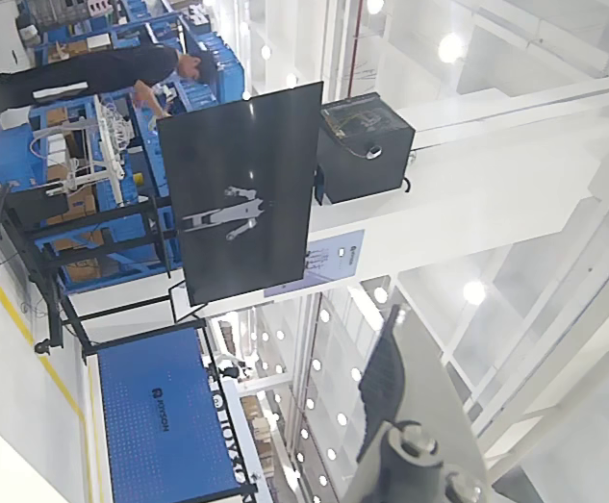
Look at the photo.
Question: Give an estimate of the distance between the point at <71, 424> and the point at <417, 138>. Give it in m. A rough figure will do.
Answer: The segment joining the point at <71, 424> and the point at <417, 138> has a length of 3.5 m.

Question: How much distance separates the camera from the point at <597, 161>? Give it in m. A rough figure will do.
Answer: From where the picture was taken, the point at <597, 161> is about 4.5 m away.

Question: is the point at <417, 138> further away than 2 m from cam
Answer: yes

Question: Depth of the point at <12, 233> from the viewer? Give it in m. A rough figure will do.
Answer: The camera is separated from the point at <12, 233> by 2.2 m.

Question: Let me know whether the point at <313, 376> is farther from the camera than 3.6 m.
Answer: yes

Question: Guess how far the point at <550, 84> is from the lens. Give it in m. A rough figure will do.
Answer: Along the camera's viewing axis, the point at <550, 84> is 4.9 m out.

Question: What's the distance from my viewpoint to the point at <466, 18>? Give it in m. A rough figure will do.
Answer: The point at <466, 18> appears at a camera distance of 5.1 m.

